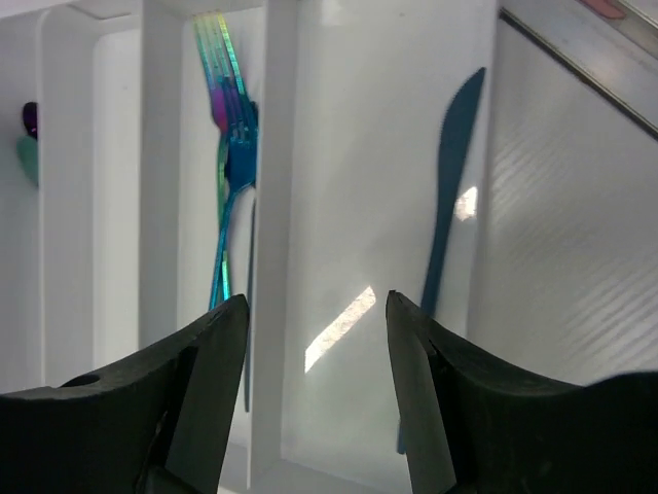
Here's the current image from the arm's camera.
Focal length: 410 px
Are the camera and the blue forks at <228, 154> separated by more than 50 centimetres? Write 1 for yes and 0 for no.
0
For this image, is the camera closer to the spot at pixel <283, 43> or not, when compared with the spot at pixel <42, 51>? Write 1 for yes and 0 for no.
1
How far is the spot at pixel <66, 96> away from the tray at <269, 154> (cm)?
16 centimetres
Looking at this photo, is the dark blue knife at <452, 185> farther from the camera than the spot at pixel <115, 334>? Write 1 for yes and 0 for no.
0
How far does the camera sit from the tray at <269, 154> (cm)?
20 centimetres
